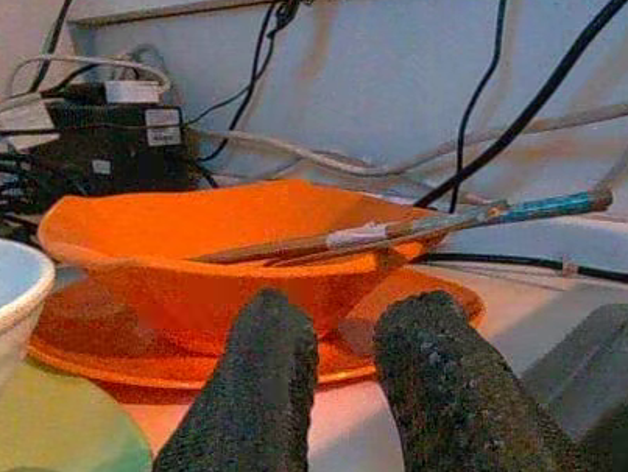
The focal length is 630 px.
Of the spot at pixel <2, 327> and the spot at pixel <541, 380>, nearest the camera position is the spot at pixel <2, 327>.
Out of the spot at pixel <423, 355> and the spot at pixel <525, 16>, closest to the camera is the spot at pixel <423, 355>.
Looking through the camera, the spot at pixel <611, 382> is about twenty-eight centimetres away.
